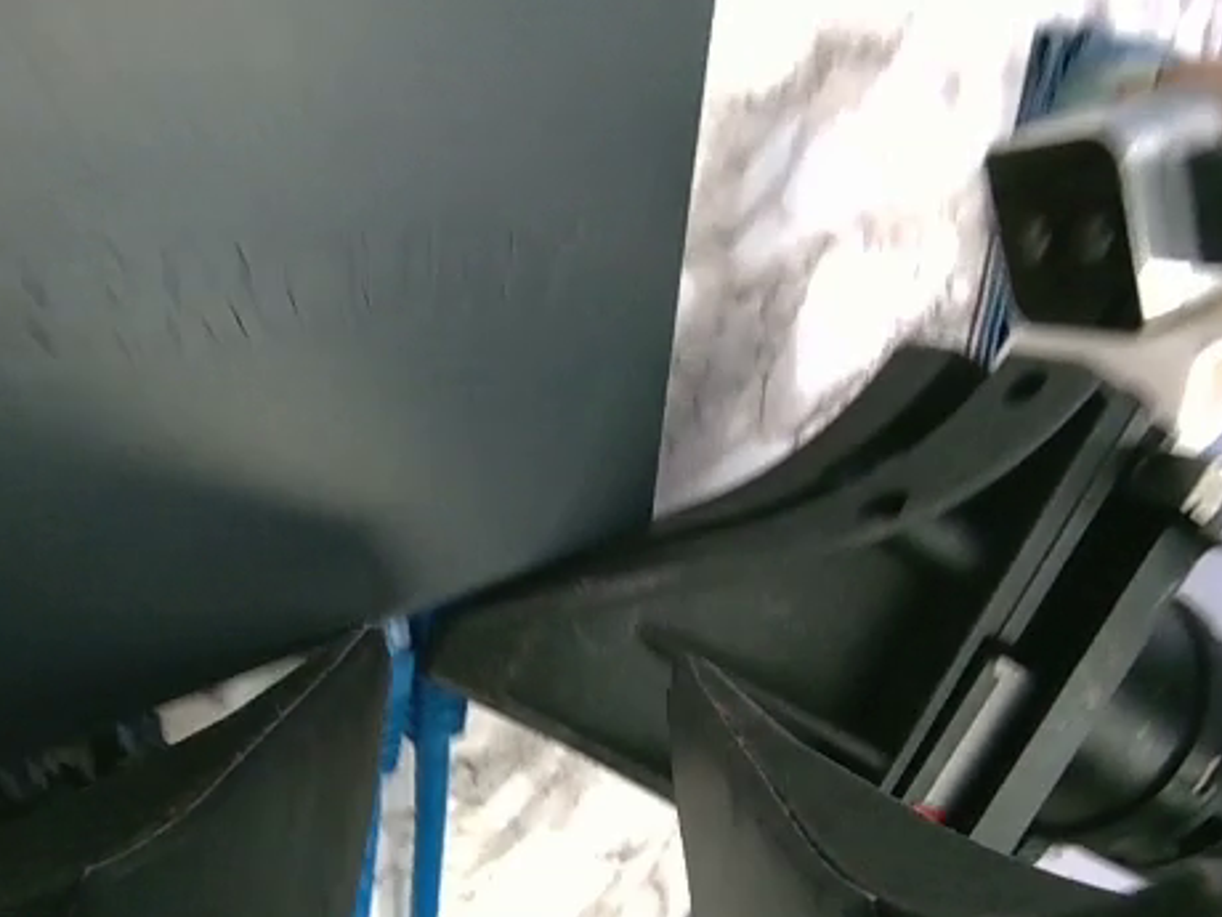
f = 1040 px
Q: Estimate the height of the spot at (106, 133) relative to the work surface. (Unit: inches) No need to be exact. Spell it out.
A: one inch
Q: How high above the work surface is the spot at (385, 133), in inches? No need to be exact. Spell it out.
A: one inch
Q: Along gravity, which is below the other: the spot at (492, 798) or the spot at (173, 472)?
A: the spot at (492, 798)
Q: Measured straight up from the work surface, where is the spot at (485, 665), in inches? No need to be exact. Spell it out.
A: one inch
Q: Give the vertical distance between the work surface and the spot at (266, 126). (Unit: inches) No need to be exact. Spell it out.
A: one inch
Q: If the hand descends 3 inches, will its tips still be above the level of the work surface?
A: no
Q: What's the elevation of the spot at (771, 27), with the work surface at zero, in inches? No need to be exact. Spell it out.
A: zero inches
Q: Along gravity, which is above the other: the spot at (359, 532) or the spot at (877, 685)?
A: the spot at (877, 685)
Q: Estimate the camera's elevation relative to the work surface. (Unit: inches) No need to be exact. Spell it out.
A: five inches
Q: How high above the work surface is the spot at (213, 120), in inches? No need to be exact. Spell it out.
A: one inch
